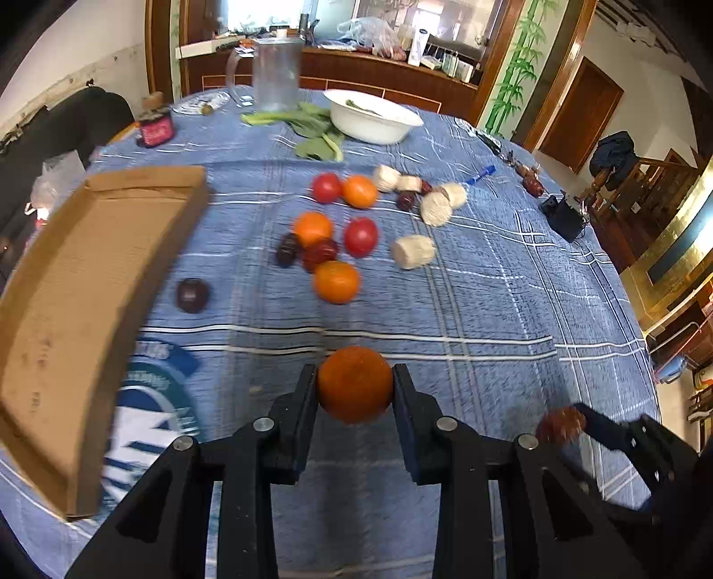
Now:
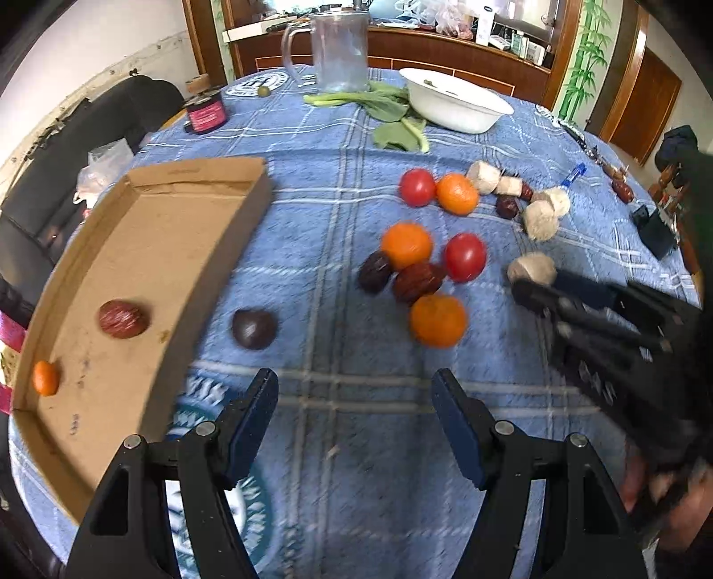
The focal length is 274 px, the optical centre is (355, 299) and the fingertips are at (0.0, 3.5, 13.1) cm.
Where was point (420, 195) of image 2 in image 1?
[328, 193]
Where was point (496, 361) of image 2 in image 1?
[391, 315]
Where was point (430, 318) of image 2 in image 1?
[328, 282]
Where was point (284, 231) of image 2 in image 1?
[218, 226]
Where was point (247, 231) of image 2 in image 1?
[187, 227]
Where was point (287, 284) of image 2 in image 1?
[219, 264]
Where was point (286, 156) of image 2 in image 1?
[222, 167]
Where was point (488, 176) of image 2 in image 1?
[388, 176]
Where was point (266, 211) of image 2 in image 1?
[203, 210]
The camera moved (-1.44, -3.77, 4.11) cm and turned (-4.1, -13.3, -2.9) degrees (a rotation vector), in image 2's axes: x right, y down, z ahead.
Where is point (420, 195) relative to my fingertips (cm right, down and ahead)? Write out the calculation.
Match in image 1: (328, 193)
Lens distortion: small
Without the rotation = (328, 193) rotated by (4.1, 13.3, 2.9) degrees = (398, 169)
Parallax in y = 169 - 195 = -26 px
Pixels from centre = 169 - 299 = -130 px
Depth = (focal length × move down - pixels from centre × move ahead) / parallax = (274 × (-3.77) - (-130) × 4.11) / (-26) = (-1032.98 - (-534.3)) / (-26) = -498.68 / (-26) = 19.2 cm
Right of the camera ≈ 4.9 cm
Down from the camera ≈ -7.8 cm
Offset = (right, down, depth) - fingertips = (4.9, -7.8, 19.2) - (0.0, 3.5, 13.1) = (4.9, -11.3, 6.1) cm
Between the fingers? no
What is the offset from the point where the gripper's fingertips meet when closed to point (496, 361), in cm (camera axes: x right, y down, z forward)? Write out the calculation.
Match in image 1: (391, 315)
Lens distortion: too large to triangulate
Depth by eye ≈ 14.9 cm
Right of the camera ≈ 8.7 cm
Down from the camera ≈ 3.8 cm
Offset = (right, down, depth) - fingertips = (8.7, 3.8, 14.9) - (0.0, 3.5, 13.1) = (8.7, 0.3, 1.8) cm
Between the fingers? no
